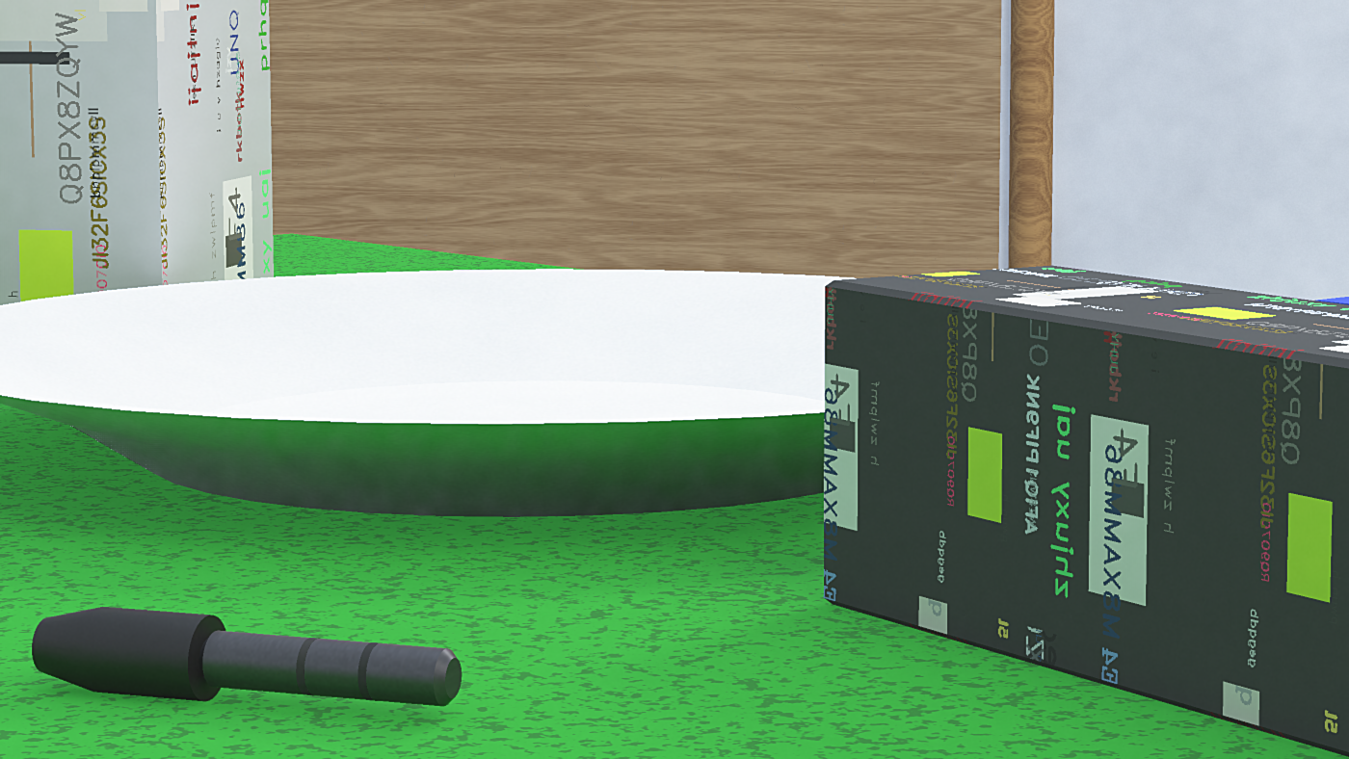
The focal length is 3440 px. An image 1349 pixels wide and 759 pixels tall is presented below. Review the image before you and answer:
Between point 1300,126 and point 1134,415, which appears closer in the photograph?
point 1134,415

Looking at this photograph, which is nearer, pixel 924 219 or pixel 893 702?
pixel 893 702

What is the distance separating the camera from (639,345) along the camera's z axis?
635 millimetres

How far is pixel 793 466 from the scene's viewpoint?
506 millimetres

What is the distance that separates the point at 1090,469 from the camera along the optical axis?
1.281 feet

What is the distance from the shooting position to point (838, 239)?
4120 millimetres

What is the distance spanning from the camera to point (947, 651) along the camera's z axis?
1.348ft

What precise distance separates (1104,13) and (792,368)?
5.224 feet

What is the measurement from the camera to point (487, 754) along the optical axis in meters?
0.360

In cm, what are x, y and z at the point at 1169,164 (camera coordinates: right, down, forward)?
(31.3, -13.6, 217.4)

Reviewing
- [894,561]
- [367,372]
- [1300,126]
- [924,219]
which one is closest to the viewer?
[894,561]

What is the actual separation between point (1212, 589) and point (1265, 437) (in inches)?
0.77

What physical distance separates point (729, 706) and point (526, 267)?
1.631ft

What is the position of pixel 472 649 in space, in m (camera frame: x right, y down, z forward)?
(-0.024, 0.032, 0.412)

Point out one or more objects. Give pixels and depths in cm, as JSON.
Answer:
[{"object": "plug", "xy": [231, 660], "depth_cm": 38.0}]

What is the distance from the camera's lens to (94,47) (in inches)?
25.17

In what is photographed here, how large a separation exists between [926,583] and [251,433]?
0.355 ft

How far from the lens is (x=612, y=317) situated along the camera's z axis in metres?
0.646
